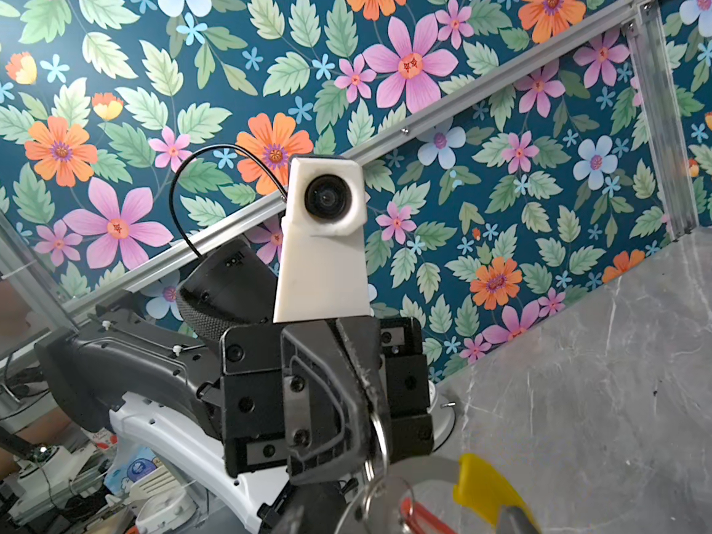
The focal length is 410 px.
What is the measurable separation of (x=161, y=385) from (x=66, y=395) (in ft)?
0.390

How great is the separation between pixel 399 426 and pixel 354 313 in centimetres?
5.8

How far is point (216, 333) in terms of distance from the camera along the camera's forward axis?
10.64 inches

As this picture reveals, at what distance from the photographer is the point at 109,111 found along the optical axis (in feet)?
2.115

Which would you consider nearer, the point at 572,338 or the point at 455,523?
the point at 455,523

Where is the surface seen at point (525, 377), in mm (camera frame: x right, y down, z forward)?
(265, 160, 609)

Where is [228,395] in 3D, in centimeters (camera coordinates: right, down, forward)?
(-5.7, 5.6, 19.5)

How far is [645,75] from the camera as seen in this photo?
688mm

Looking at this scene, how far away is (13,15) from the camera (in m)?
0.609

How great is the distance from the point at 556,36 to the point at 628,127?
0.215 m

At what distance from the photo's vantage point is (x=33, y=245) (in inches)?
26.44

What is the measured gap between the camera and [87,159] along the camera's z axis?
0.654 m

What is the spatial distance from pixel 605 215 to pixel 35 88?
0.927 meters

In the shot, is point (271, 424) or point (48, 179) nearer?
point (271, 424)

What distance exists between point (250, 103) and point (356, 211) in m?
0.525

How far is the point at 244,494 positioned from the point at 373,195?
0.459m

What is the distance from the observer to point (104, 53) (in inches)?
24.76

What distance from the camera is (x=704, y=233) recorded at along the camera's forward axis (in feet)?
2.220

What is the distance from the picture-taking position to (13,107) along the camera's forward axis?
2.071ft

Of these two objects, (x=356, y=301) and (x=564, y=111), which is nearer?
(x=356, y=301)

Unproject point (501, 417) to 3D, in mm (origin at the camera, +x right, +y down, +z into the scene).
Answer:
(212, 203, 569)

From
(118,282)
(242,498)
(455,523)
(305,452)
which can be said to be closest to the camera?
(305,452)

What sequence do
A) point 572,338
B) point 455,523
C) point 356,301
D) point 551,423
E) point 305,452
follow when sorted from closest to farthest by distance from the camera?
1. point 305,452
2. point 356,301
3. point 455,523
4. point 551,423
5. point 572,338
